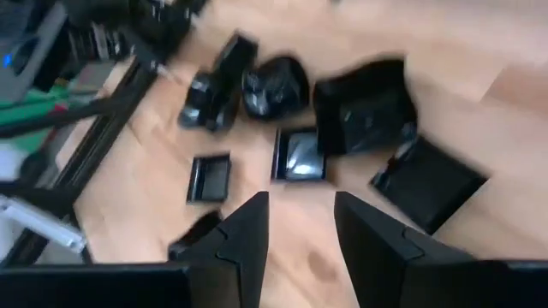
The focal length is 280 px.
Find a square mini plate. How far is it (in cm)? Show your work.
Location: (210, 175)
Opposite edges: (207, 201), (211, 156)
Span in pixels = sqrt((211 - 207)**2 + (201 - 156)**2) = 45 px
Actual span ~ 5.8 cm
Depth = focal length * actual span / span in pixels = 280 * 5.8 / 45 = 36.1 cm
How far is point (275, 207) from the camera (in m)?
0.297
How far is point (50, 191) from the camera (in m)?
0.500
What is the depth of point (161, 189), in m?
0.406
